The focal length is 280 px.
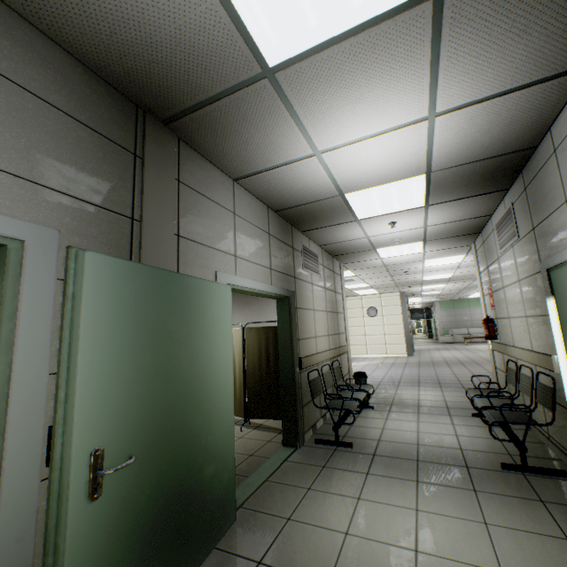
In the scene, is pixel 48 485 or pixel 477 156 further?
pixel 477 156

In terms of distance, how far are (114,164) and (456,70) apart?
2.40 m

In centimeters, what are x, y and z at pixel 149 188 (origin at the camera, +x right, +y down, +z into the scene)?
(-99, -70, 210)

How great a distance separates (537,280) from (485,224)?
2.22 m

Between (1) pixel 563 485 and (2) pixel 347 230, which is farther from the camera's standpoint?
(2) pixel 347 230

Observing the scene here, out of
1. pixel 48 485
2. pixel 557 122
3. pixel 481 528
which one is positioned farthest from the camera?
pixel 557 122

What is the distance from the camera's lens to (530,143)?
280 cm

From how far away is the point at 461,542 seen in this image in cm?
208

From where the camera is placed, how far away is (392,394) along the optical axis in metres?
6.62

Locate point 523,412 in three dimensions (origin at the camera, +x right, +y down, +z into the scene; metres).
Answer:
(2.93, 1.58, 3.46)

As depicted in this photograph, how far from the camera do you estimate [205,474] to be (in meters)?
2.11

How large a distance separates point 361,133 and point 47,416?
9.68 feet

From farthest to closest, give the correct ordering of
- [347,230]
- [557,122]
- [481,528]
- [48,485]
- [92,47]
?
[347,230]
[557,122]
[481,528]
[92,47]
[48,485]

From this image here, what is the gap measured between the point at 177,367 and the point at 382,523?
2.11 metres

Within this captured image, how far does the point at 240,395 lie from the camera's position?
5.00 m

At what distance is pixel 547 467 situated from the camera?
121 inches

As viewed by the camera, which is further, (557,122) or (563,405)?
(563,405)

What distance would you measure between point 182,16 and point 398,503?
3.92 meters

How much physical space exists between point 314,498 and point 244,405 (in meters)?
2.40

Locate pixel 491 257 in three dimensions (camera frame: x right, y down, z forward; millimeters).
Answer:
(3710, -467, 5062)

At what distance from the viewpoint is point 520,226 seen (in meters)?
3.58

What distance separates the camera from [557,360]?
3.00 meters

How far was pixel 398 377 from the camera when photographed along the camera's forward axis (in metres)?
8.69
